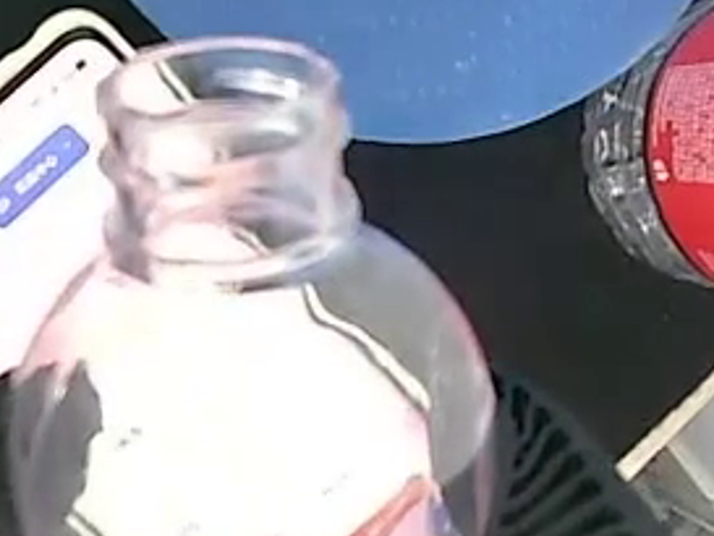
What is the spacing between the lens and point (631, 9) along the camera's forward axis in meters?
0.25

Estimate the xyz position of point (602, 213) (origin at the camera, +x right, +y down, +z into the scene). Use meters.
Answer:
(0.055, -0.012, 0.269)

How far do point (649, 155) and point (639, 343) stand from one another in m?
0.05

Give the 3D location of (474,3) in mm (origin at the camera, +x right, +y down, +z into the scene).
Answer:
(23, -53, 236)

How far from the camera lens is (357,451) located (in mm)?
106

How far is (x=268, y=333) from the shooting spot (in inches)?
4.13

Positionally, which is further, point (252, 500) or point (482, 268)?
point (482, 268)

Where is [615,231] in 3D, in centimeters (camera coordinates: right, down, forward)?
(5.8, -0.8, 27.0)

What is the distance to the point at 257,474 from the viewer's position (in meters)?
0.10

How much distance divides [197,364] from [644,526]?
4.1 centimetres

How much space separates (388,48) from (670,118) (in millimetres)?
59

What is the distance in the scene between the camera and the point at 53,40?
0.751 ft

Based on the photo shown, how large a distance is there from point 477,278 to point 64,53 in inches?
3.92

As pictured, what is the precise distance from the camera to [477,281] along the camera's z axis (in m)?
0.26

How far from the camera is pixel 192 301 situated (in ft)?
0.34

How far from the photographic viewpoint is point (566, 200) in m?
0.27

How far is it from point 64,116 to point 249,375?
0.14 meters

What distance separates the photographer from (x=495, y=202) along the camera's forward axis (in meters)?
0.26
